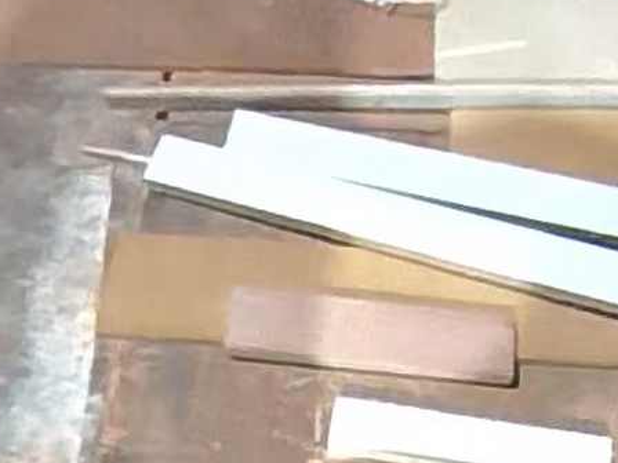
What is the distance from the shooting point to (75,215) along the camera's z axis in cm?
174.9

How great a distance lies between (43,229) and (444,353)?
112.4 centimetres

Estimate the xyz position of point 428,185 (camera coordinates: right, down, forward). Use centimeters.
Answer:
(9.8, -3.8, 82.4)

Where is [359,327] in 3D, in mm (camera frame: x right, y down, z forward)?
(39, 73, 771)

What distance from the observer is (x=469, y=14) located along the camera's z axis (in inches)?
35.35

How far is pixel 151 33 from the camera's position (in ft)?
3.103

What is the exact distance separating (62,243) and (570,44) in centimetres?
107.4

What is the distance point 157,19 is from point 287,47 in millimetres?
121

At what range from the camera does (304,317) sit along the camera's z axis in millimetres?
773

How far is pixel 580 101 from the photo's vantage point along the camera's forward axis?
84.7 cm

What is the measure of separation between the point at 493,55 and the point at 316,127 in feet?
0.569

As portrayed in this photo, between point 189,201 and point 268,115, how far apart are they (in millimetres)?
100

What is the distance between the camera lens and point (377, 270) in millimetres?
793

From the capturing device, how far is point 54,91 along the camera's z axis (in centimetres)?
181.5

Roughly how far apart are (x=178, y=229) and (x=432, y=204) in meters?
0.204

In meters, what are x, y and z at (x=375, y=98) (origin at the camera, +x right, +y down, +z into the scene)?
(0.057, -0.111, 0.858)

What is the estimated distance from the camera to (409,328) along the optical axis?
768 millimetres

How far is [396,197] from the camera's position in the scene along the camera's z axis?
0.820 metres
